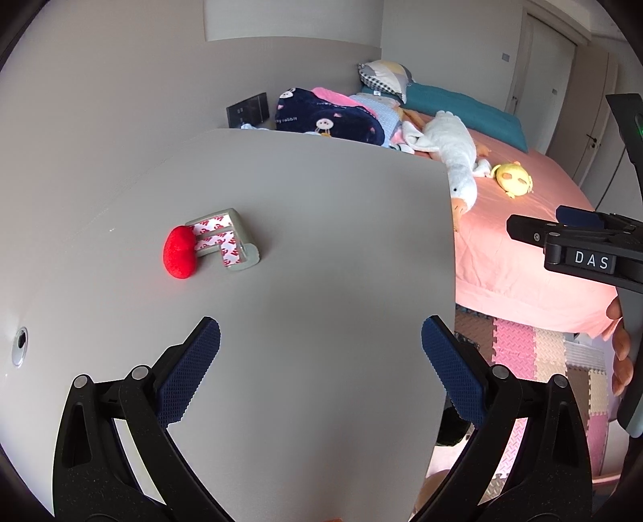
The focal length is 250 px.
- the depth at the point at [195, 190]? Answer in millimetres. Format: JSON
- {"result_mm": 309}
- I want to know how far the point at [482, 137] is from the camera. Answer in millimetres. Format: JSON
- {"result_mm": 1349}
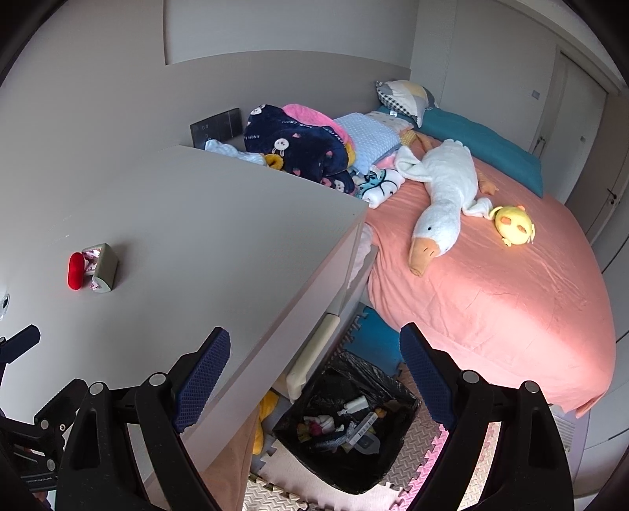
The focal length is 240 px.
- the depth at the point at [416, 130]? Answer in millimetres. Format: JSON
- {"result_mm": 1400}
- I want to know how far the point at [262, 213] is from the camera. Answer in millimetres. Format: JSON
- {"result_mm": 306}
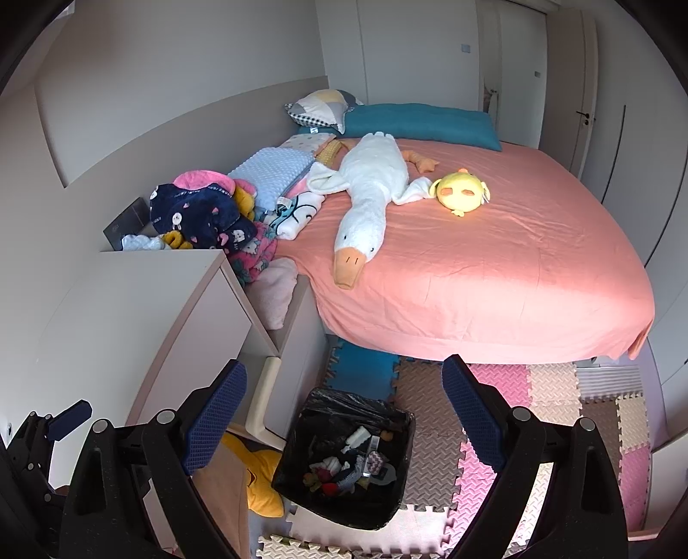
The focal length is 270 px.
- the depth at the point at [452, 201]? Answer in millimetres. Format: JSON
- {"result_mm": 866}
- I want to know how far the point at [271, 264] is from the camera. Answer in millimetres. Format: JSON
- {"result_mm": 748}
